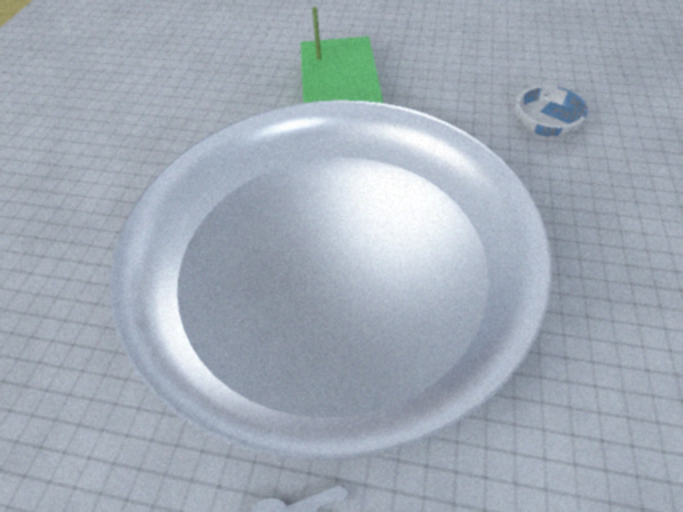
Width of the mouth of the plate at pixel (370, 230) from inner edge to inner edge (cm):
24.3
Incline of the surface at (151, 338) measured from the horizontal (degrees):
41
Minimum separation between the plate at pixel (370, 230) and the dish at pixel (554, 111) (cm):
6.9
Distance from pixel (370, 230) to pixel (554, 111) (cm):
19.0
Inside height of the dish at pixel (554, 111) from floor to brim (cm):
1.0
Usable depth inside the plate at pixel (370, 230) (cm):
3.1
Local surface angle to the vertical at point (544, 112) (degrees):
90
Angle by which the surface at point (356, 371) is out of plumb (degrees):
90
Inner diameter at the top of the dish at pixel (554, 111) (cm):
4.7
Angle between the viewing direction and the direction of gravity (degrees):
36
